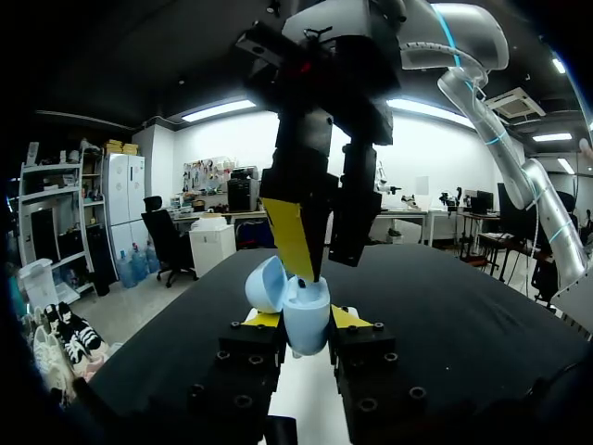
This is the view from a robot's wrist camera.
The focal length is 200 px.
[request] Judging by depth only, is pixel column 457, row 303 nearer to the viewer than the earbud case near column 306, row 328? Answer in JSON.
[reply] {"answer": false}
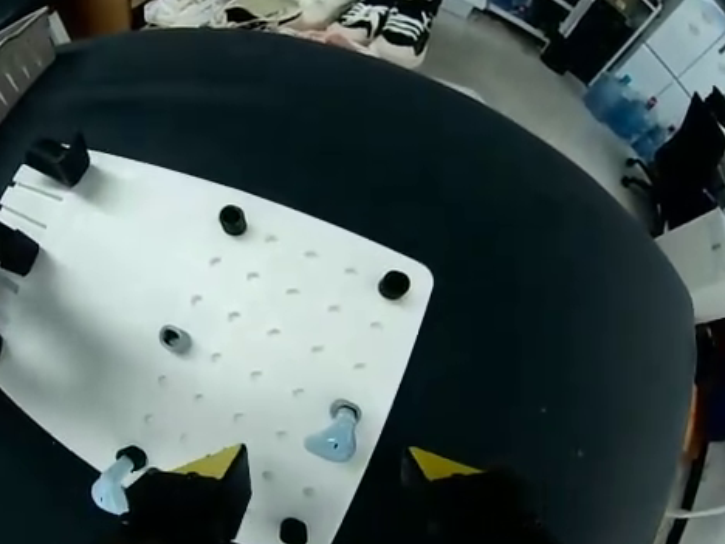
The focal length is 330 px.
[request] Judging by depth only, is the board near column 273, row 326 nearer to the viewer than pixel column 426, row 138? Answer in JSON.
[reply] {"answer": true}
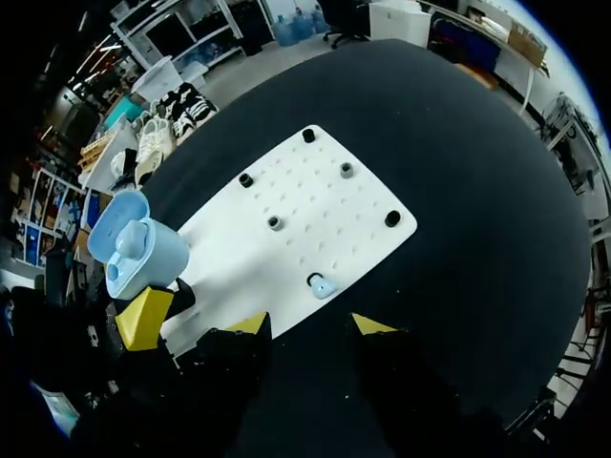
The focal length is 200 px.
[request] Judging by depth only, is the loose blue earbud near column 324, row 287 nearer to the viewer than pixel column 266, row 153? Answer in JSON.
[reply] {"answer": true}
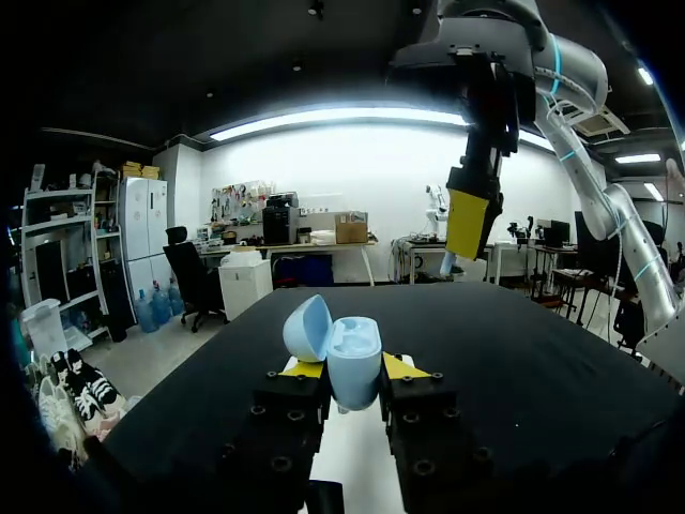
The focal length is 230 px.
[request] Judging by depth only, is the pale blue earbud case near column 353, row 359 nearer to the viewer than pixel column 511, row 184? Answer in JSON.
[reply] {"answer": true}
